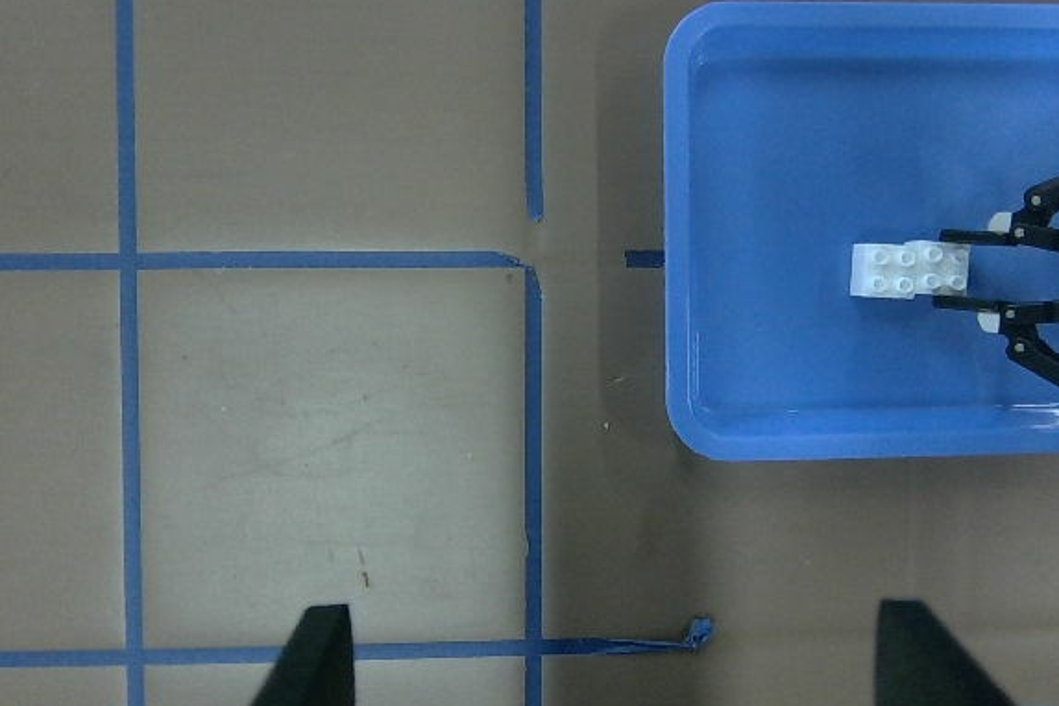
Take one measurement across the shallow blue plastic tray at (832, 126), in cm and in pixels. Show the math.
Real span ≈ 26.4 cm
Opposite edges: (901, 4), (901, 455)
Span in pixels = 455 − 4 = 451 px
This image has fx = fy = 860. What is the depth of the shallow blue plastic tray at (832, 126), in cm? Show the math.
Depth = focal length × real span ÷ span in pixels = 860 × 26.4 ÷ 451 = 50.3 cm
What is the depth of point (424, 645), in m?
0.53
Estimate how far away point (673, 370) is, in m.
0.50
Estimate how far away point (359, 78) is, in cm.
51.4
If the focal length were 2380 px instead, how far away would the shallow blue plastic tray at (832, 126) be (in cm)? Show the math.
Depth = focal length × real span ÷ span in pixels = 2380 × 26.4 ÷ 451 = 139.3 cm
